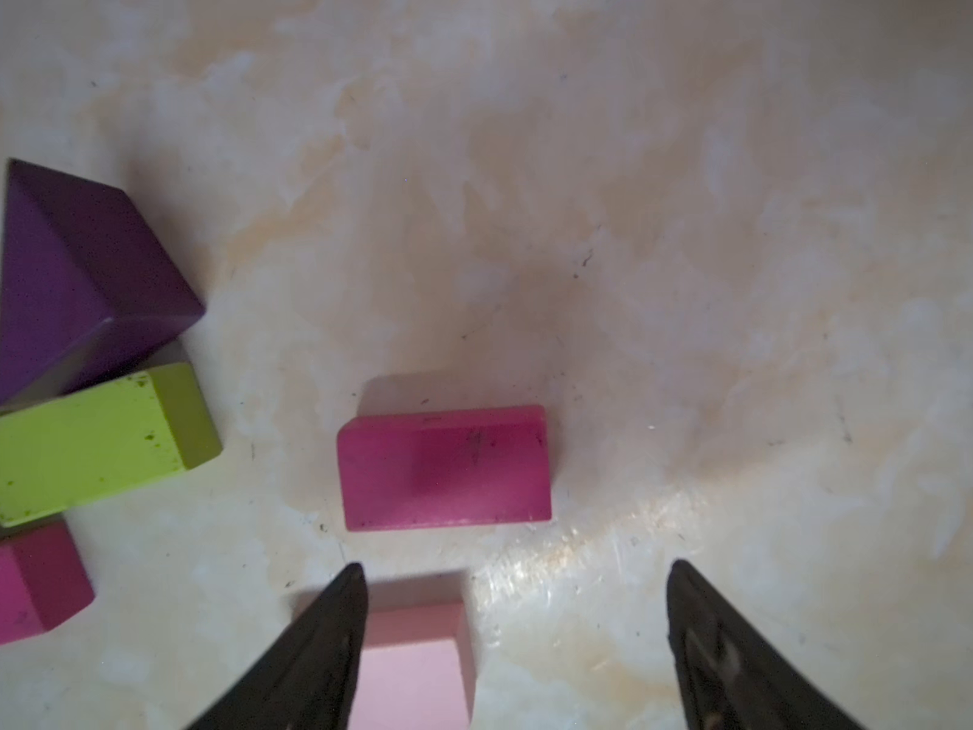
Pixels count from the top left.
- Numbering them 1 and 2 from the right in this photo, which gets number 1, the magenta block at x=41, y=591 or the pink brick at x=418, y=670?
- the pink brick
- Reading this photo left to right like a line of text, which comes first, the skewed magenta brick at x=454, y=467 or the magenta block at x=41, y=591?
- the magenta block
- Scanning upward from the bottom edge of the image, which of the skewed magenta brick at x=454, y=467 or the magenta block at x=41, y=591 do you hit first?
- the magenta block
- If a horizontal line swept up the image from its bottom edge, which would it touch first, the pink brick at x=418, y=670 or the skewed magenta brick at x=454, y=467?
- the pink brick
